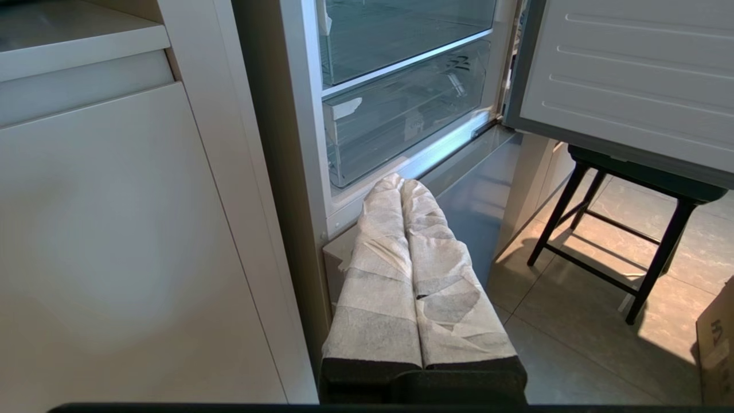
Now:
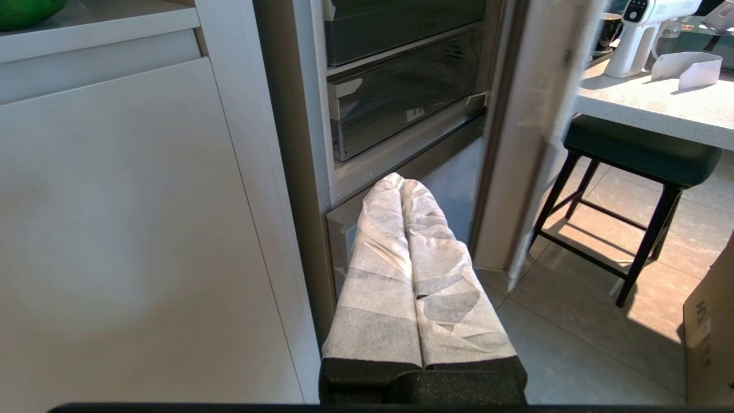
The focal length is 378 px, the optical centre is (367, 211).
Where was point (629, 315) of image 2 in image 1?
[640, 333]
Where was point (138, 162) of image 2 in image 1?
[98, 207]
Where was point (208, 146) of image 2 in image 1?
[184, 182]
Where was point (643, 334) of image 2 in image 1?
[656, 354]
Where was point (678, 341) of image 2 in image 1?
[692, 361]
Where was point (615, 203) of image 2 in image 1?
[620, 212]
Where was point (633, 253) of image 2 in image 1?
[643, 267]
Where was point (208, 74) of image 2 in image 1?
[183, 100]
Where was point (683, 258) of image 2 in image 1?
[693, 272]
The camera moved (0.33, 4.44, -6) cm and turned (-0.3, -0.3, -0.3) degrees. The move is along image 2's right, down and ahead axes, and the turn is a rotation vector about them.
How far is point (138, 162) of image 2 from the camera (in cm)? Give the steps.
Match in image 1: (98, 207)
Lens distortion: small
Without the rotation = (98, 207) rotated by (0.3, 0.3, 0.3) degrees = (101, 204)
Shift in y = 204 - 162 = 42 px
Pixels from centre = 204 - 211 = -7 px
Depth = (focal length * move down - pixels from centre * move ahead) / shift = (378 * 4.44 - (-7) * (-6)) / 42 = (1678.32 - 42) / 42 = 1636.32 / 42 = 39.0 cm
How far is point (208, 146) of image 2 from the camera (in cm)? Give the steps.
Match in image 1: (184, 182)
Lens distortion: small
Without the rotation = (184, 182) rotated by (0.3, 0.3, 0.3) degrees = (187, 179)
Shift in y = 179 - 146 = 33 px
Pixels from centre = 179 - 211 = -32 px
Depth = (focal length * move down - pixels from centre * move ahead) / shift = (378 * 4.44 - (-32) * (-6)) / 33 = (1678.32 - 192) / 33 = 1486.32 / 33 = 45.0 cm
